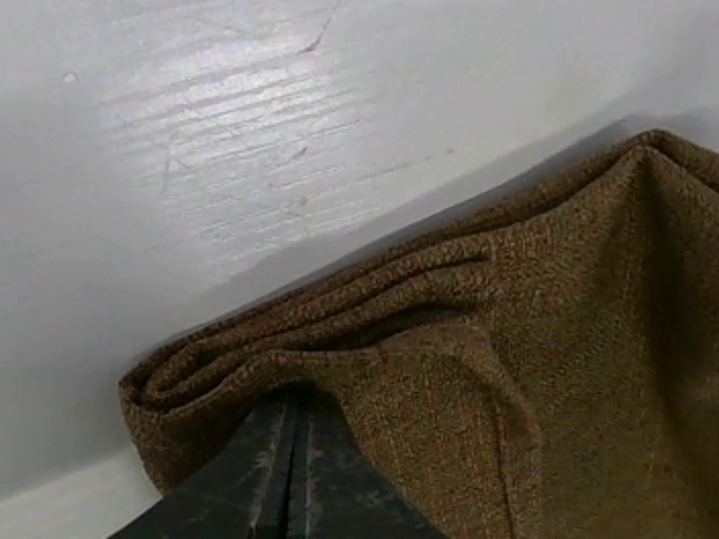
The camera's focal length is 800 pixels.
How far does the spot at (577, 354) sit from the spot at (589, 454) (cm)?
2.9 cm

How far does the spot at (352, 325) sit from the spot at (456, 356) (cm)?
2.1 cm

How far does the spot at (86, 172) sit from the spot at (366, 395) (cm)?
6.2 cm

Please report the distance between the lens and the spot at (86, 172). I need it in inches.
4.5 in

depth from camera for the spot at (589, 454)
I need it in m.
0.184 m

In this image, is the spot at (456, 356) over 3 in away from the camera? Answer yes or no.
Yes

